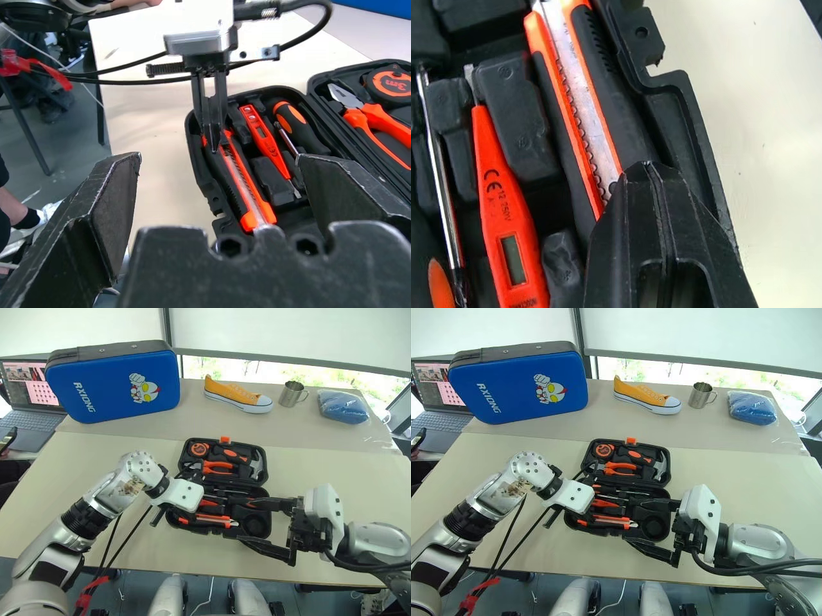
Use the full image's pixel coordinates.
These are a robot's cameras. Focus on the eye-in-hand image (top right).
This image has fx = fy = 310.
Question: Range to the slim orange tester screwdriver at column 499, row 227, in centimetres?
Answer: That's 10.6 cm.

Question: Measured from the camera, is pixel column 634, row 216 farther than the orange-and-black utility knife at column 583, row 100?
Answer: no

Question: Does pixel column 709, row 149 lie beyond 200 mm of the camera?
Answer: no

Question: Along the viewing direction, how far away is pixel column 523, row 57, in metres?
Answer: The depth is 0.118 m.

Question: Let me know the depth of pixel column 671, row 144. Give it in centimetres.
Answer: Pixel column 671, row 144 sits about 10.6 cm away.

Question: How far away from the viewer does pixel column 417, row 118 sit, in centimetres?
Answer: The camera is 11.6 cm from pixel column 417, row 118.

